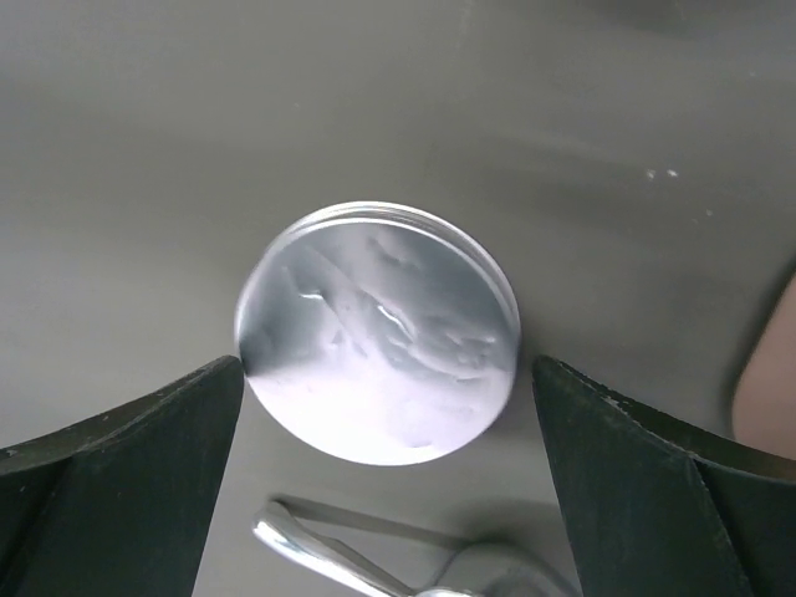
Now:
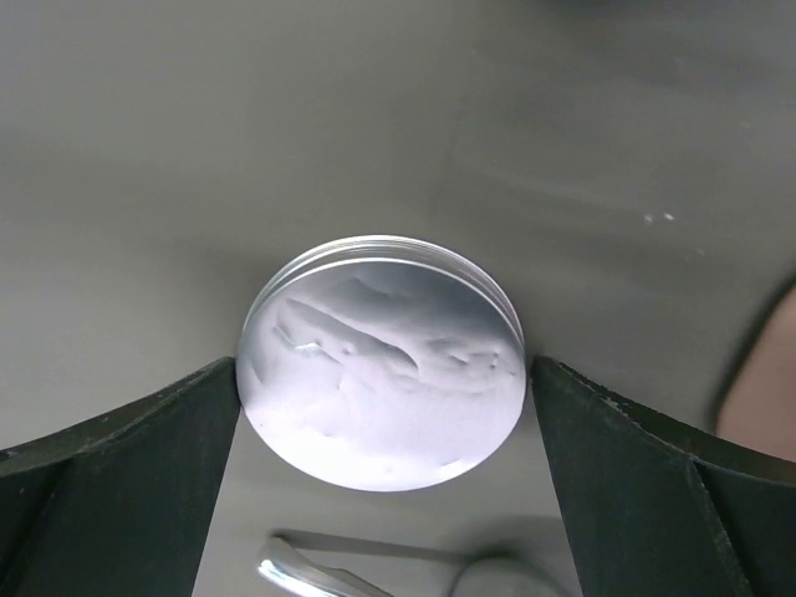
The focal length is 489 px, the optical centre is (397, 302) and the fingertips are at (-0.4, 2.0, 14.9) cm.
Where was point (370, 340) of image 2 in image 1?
[369, 302]
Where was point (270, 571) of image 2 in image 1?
[267, 534]
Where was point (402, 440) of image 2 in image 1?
[390, 415]
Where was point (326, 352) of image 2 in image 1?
[328, 306]
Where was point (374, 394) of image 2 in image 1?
[366, 360]
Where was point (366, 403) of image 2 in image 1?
[358, 368]
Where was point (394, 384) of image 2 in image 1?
[386, 354]
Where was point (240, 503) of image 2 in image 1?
[242, 463]
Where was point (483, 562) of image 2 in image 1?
[478, 547]
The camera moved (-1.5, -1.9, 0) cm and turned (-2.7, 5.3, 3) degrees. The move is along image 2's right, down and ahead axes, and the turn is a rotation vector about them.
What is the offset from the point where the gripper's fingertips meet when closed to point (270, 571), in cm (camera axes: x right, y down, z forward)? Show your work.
Same point in image 1: (267, 534)
Lens distortion: small
Corrected for the turn = (267, 534) rotated by (2.7, -5.3, -3) degrees = (233, 520)
Disparity in y = 520 - 571 = -51 px
Pixels from centre = 520 - 302 = 218 px
Depth = (focal length · move down - pixels from centre · move ahead) / disparity = (489 · (-1.9) - 218 · 0) / (-51) = (-929.1 - 0) / (-51) = -929.1 / (-51) = 18.2 cm
Right of the camera = (x - centre x) · depth / focal length = (270 - 397) · 18.2 / 489 = -4.7 cm
Down from the camera = (y - centre y) · depth / focal length = (571 - 302) · 18.2 / 489 = 10.0 cm
Offset = (right, down, depth) - fingertips = (-4.7, 10.0, 18.2) - (-0.4, 2.0, 14.9) = (-4.3, 8.0, 3.3) cm
Between the fingers? no
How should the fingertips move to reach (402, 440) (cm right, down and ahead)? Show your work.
Same point in image 1: (390, 415)
Lens distortion: small
Corrected for the turn = (390, 415) rotated by (2.7, -5.3, -3) degrees = (350, 393)
Disparity in x = 350 - 402 = -52 px
Pixels from centre = 350 - 397 = -47 px
Depth = (focal length · move right - pixels from centre · move ahead) / disparity = (489 · (-1.5) - (-47) · 0) / (-52) = (-733.5 - 0) / (-52) = -733.5 / (-52) = 14.1 cm
Right of the camera = (x - centre x) · depth / focal length = (402 - 397) · 14.1 / 489 = 0.1 cm
Down from the camera = (y - centre y) · depth / focal length = (440 - 302) · 14.1 / 489 = 4.0 cm
Offset = (right, down, depth) - fingertips = (0.1, 4.0, 14.1) - (-0.4, 2.0, 14.9) = (0.5, 2.0, -0.8) cm
Between the fingers? yes
